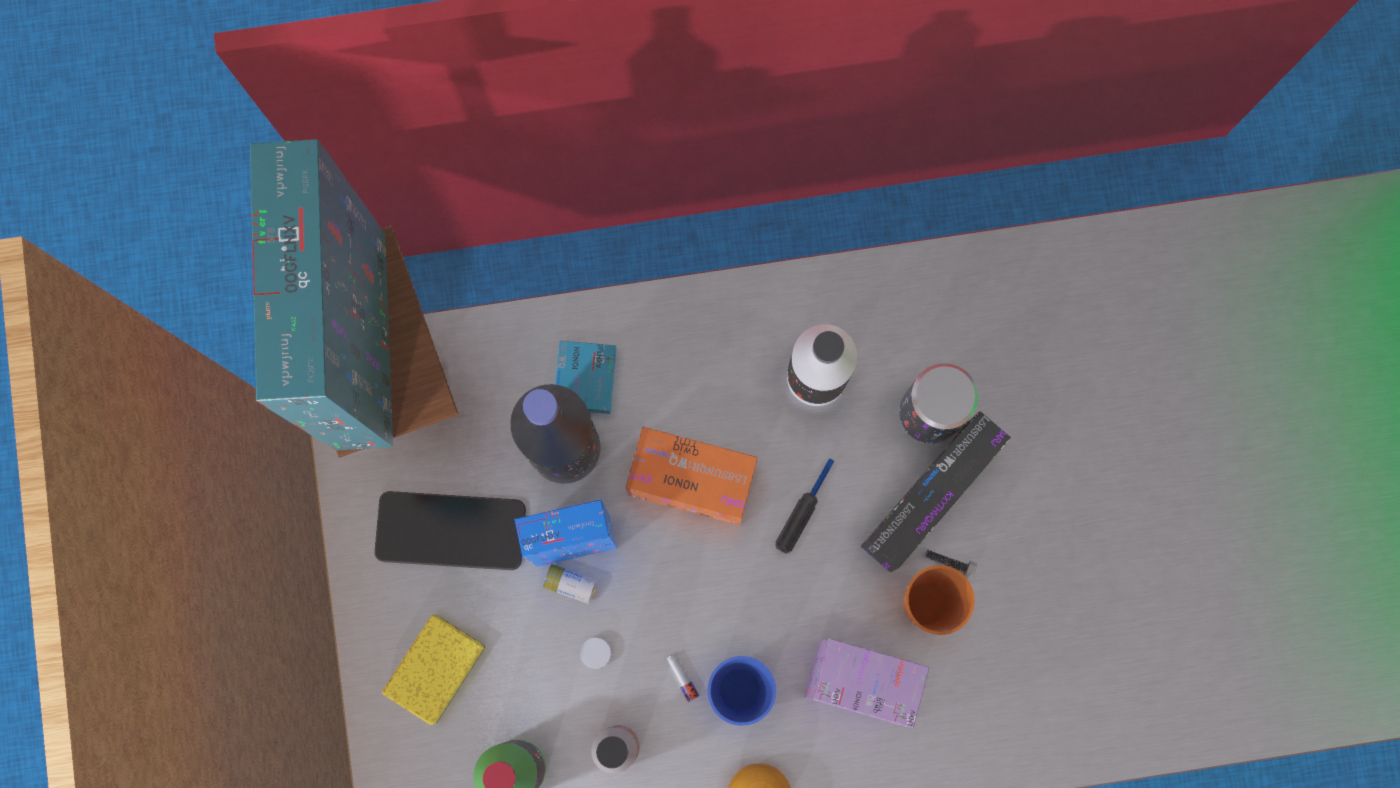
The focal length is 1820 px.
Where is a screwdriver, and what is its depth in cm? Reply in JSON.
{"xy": [801, 515], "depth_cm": 188.3}
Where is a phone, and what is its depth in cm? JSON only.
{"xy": [448, 530], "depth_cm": 189.0}
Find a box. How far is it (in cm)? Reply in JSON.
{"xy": [588, 372], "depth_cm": 190.4}
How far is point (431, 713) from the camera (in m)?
1.839
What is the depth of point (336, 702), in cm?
246.8
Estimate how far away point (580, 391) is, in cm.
190.1
